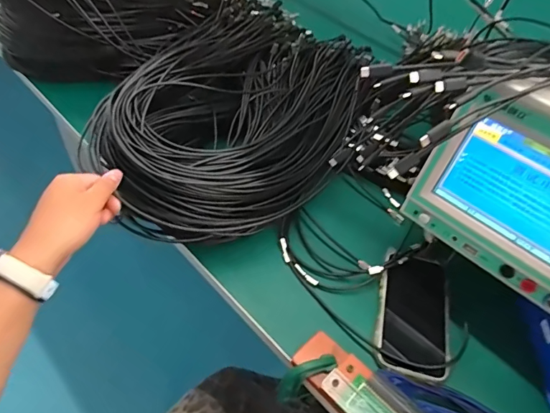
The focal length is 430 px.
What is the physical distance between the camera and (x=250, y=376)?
25.93 inches

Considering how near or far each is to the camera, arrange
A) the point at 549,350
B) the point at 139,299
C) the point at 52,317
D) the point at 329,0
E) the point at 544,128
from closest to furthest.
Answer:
1. the point at 544,128
2. the point at 549,350
3. the point at 52,317
4. the point at 139,299
5. the point at 329,0

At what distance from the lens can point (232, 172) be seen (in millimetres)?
499

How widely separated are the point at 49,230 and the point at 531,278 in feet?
1.486

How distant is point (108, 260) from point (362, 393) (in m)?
0.827

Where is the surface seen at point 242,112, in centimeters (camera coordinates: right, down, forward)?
(-4.7, -13.6, 61.3)

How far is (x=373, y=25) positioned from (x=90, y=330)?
1.215 metres

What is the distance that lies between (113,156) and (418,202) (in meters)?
0.337

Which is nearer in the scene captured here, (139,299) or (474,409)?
(474,409)

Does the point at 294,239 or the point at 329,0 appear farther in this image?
the point at 329,0

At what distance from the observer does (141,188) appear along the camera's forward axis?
466 mm

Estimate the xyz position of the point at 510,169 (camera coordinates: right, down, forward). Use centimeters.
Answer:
(21.5, -3.4, 39.6)

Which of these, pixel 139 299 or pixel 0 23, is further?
pixel 139 299

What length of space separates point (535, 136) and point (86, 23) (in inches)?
25.59

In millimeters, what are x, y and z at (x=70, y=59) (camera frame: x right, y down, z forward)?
(-346, -247, 709)

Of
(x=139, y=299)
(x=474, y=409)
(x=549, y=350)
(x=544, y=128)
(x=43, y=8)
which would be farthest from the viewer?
(x=139, y=299)

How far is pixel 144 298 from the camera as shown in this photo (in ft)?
3.706

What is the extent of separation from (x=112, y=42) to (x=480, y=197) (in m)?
0.599

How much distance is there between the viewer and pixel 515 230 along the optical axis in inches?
16.19

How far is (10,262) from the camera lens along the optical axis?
365 millimetres

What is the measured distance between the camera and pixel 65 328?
1.024 m

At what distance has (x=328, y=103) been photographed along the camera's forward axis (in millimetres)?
638

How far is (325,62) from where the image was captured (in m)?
0.705
